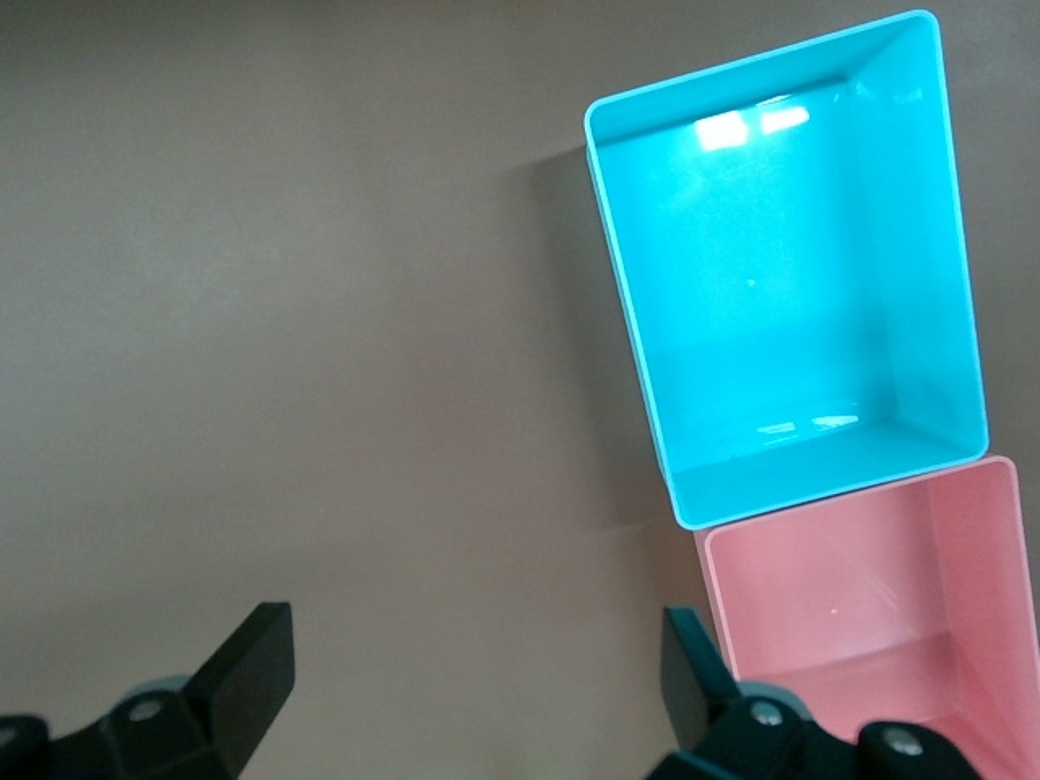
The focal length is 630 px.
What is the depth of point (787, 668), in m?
0.604
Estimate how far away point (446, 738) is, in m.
0.620
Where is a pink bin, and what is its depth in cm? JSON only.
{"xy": [879, 602], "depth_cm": 59.1}
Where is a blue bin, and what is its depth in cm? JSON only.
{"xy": [777, 186], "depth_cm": 52.6}
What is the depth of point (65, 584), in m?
0.591
